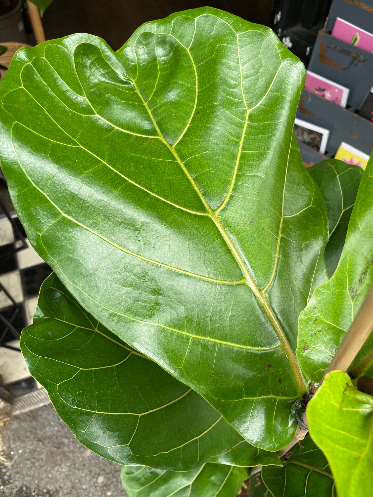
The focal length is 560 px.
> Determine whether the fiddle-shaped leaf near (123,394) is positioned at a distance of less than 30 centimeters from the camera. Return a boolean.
false
